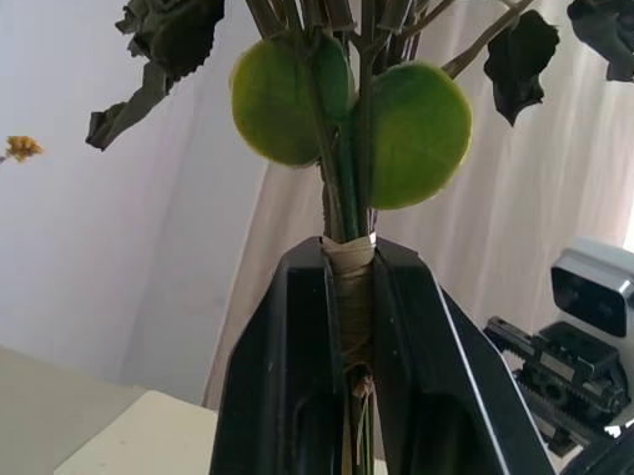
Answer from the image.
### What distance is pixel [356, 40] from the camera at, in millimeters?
87

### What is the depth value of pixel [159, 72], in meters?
0.110

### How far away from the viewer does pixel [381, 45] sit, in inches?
3.4

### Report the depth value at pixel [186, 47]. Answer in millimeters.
105

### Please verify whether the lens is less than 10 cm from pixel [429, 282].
Yes.

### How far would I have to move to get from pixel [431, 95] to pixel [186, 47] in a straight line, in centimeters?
5.5

